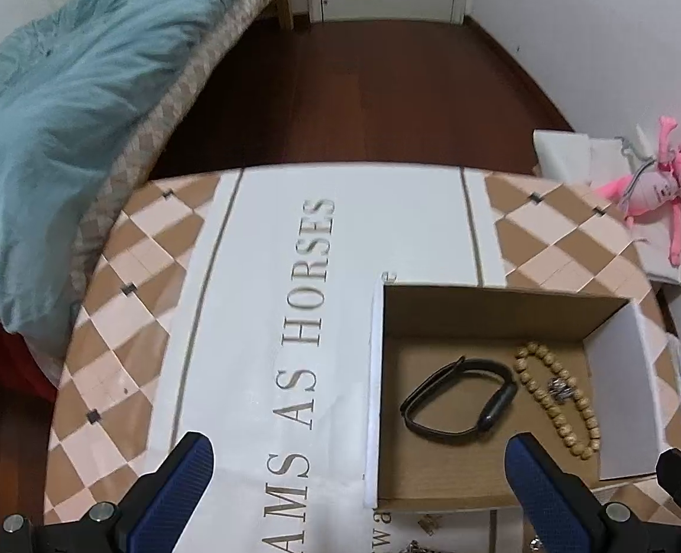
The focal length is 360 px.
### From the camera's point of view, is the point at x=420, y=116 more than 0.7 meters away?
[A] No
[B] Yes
[B]

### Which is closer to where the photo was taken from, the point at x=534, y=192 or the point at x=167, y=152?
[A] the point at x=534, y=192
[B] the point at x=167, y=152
[A]

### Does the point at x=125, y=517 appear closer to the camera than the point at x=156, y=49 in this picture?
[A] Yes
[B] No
[A]

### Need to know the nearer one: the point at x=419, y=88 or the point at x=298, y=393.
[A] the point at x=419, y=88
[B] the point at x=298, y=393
[B]

